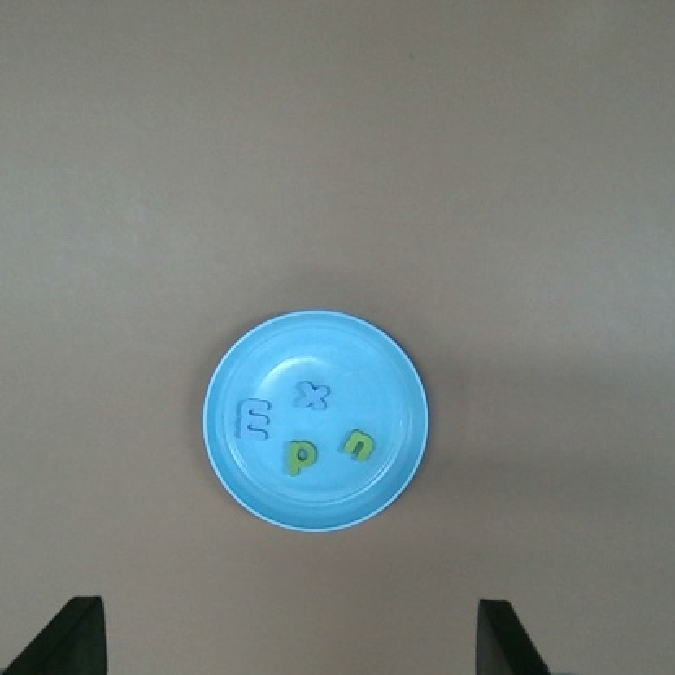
The blue plate seen at (366, 350): how far in front of the fingers, along the direction the hand points?
Around 415 mm to go.
gripper has to go left to reach the blue plate seen at (366, 350)? Return a boolean.
False
